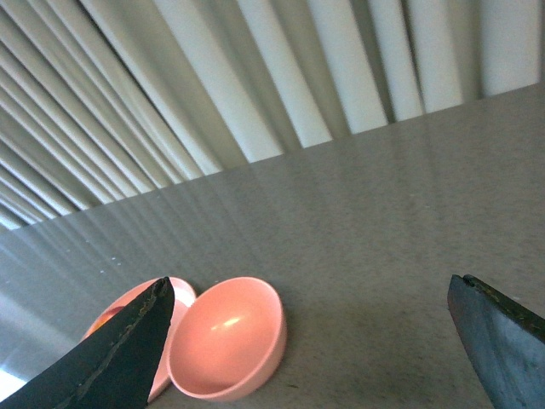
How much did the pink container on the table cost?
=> The photo doesn't show its price, so I can't tell.
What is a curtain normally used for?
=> Blocking light or giving privacy
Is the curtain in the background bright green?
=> No, the curtain is a pale, whitish color.
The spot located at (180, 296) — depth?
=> 49.1 cm.
